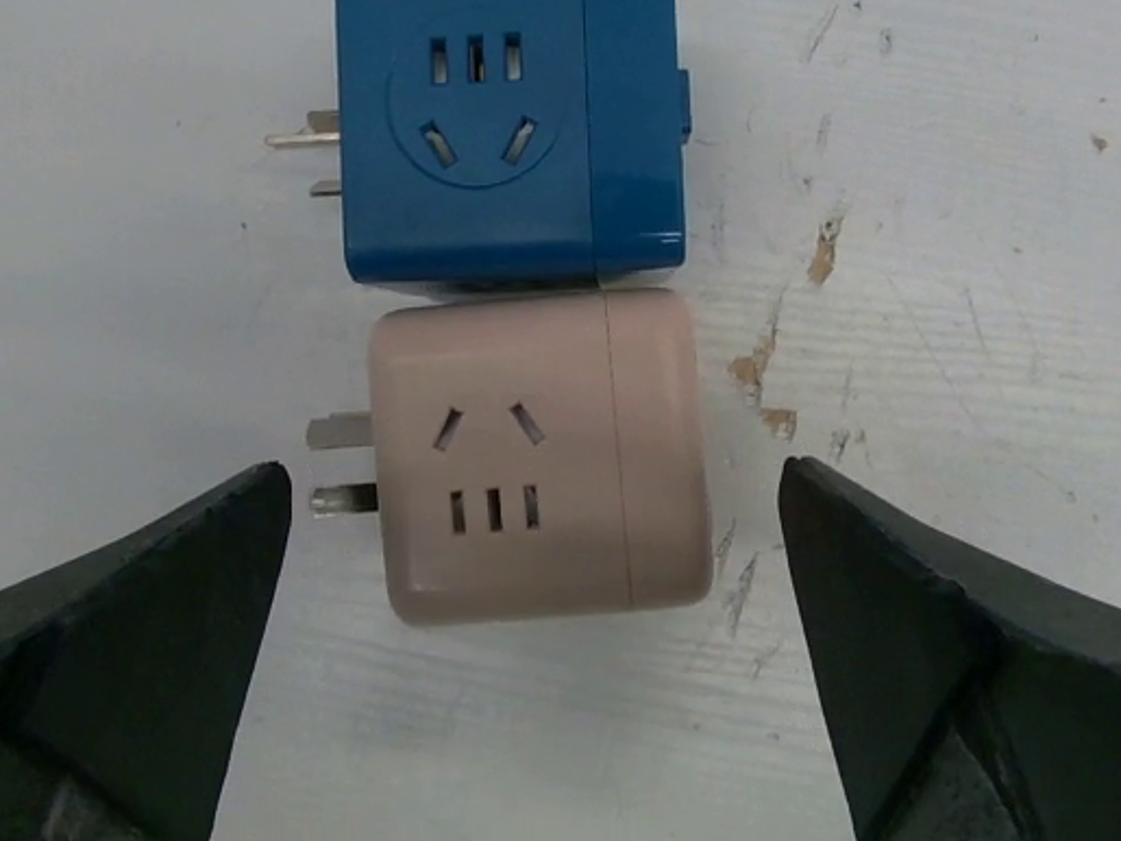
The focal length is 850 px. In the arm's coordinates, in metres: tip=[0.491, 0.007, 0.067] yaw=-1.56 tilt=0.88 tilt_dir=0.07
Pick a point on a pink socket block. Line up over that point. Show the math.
Pink socket block: pixel (538, 456)
Going straight down, the gripper lands at: (537, 471)
Error right in the image ≈ 0.001 m
Error up in the image ≈ 0.003 m
Image right, in the arm's axes = (cos(yaw), sin(yaw)) = (cos(-1.56), sin(-1.56)) = (0.011, -1.000)
Image up, in the arm's axes = (-sin(yaw), cos(yaw)) = (1.000, 0.011)
Move = error right × image right + error up × image up = 0.001 × (0.011, -1.000) + 0.003 × (1.000, 0.011) = (0.003, -0.001) m
Target = tip + move = (0.491, 0.007) + (0.003, -0.001) = (0.494, 0.006) m
Distance to move = √(0.003² + (-0.001)²) = 0.003 m
Lined up before the move (within 0.02 m)? 0.003 < 0.02, so yes
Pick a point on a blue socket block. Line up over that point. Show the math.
Blue socket block: pixel (506, 107)
Going straight down, the gripper lands at: (537, 471)
Error right in the image ≈ -0.005 m
Error up in the image ≈ 0.062 m
Image right, in the arm's axes = (cos(yaw), sin(yaw)) = (cos(-1.56), sin(-1.56)) = (0.011, -1.000)
Image up, in the arm's axes = (-sin(yaw), cos(yaw)) = (1.000, 0.011)
Move = error right × image right + error up × image up = -0.005 × (0.011, -1.000) + 0.062 × (1.000, 0.011) = (0.062, 0.006) m
Target = tip + move = (0.491, 0.007) + (0.062, 0.006) = (0.553, 0.013) m
Distance to move = √(0.062² + 0.006²) = 0.062 m
Lined up before the move (within 0.02 m)? 0.062 ≥ 0.02, so no
